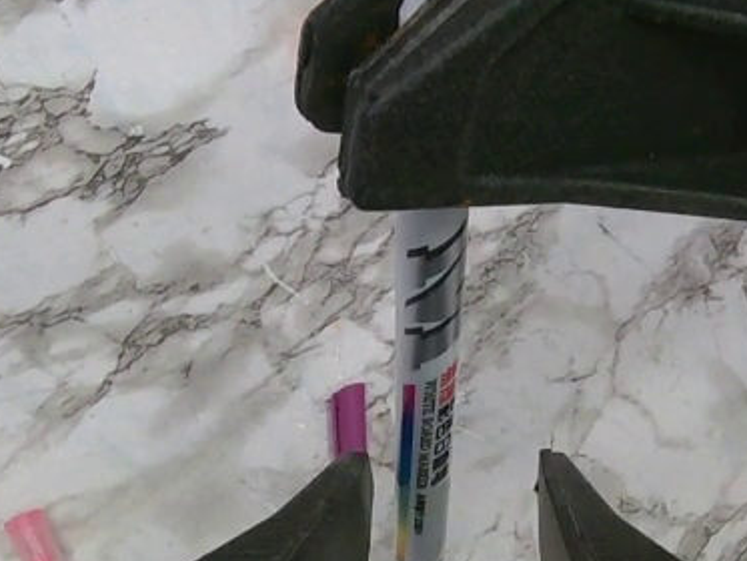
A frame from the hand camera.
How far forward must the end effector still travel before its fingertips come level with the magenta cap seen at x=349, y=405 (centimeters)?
12.5 centimeters along the approach axis.
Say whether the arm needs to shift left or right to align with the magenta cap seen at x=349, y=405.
For the magenta cap seen at x=349, y=405, it's left.
